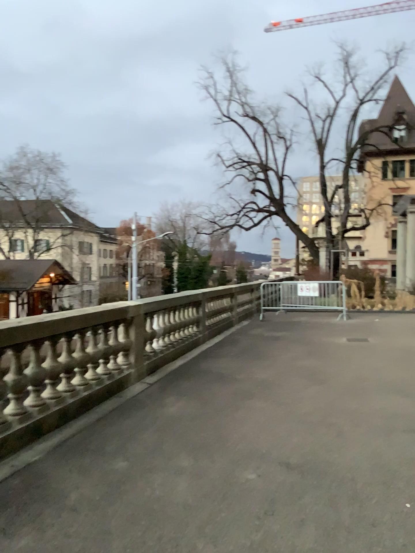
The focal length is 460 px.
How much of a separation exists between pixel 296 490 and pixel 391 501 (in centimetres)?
59

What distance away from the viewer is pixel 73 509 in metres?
2.87

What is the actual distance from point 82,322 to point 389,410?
3.27m

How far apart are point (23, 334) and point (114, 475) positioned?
4.72 ft

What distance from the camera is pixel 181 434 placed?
13.6ft

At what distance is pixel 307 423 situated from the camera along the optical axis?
434cm

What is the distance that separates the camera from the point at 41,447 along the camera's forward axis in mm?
3805

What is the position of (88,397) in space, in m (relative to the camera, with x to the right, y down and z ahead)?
(-1.25, 1.34, 4.84)

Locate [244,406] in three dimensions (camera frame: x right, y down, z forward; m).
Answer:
(0.41, 1.47, 4.94)

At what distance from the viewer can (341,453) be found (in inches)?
143

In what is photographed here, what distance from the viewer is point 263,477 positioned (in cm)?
327

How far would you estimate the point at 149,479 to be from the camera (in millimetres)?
3270

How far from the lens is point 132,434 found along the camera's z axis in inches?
163

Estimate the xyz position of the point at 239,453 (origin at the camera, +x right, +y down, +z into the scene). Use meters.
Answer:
(0.27, 1.48, 3.69)

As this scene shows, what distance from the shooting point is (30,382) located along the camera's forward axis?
412cm
